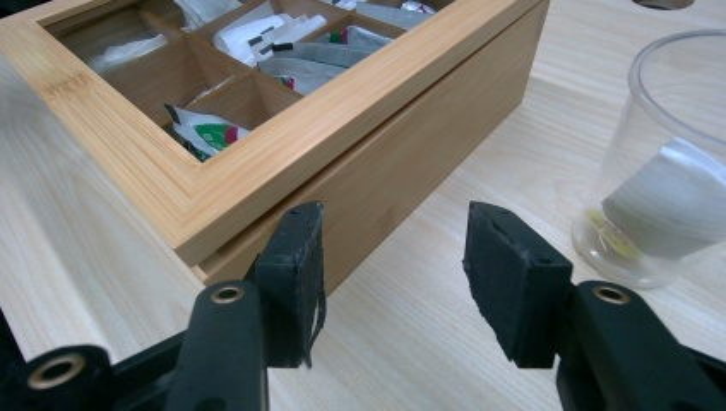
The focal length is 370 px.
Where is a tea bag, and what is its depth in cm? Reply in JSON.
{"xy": [666, 206], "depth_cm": 13.0}
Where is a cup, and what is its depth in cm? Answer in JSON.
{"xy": [649, 230], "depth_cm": 14.2}
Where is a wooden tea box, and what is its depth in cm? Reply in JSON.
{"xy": [353, 146], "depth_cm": 14.4}
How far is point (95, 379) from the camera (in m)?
0.05
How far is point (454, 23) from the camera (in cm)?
16.6
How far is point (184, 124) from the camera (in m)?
0.16
